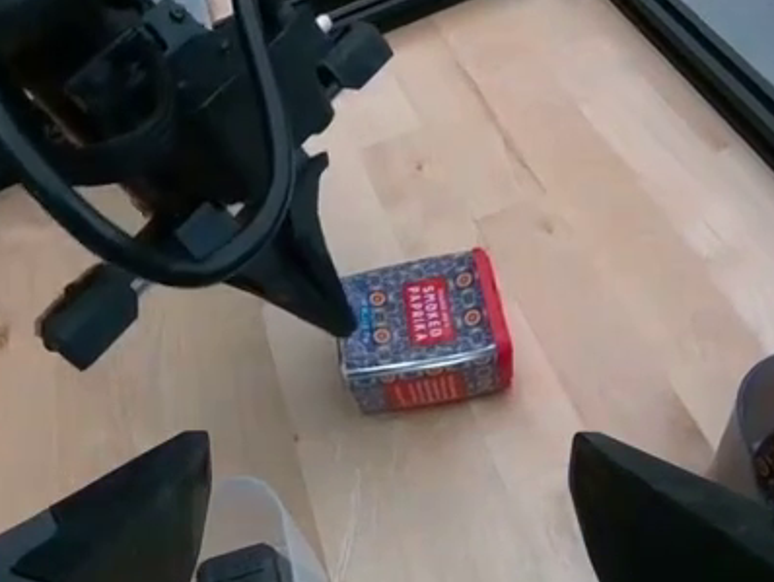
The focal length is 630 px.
How far must I push the gripper forward so the fingertips line up with the grey bin located at (x=743, y=427) (centimeters)? Round it. Leave out the unit.
10
is the gripper right of the smoked-paprika tin located at (x=426, y=329)
no
For alignment with the grey bin located at (x=743, y=427), what lateral step should the arm take (centimeters)? Round it.
right: 13
